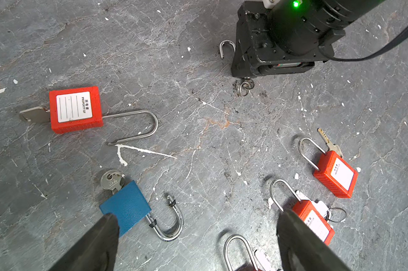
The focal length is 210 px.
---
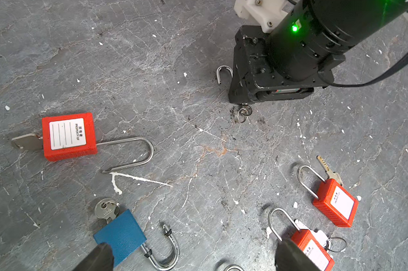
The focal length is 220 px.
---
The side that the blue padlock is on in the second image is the left.
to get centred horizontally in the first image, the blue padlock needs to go right.
